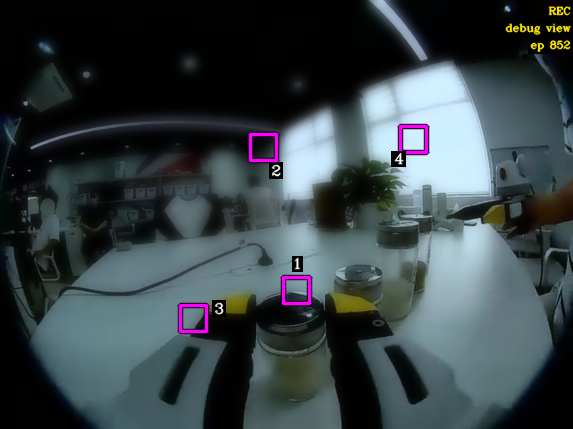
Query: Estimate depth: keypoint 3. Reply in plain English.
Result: Approximately 20.7 cm.
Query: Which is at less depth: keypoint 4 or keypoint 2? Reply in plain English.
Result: The nearer one is keypoint 4.
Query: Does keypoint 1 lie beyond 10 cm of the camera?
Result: Yes
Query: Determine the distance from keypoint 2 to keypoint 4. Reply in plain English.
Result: roughly 409.6 cm
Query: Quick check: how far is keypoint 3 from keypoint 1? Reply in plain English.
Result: Roughly 17.8 cm.
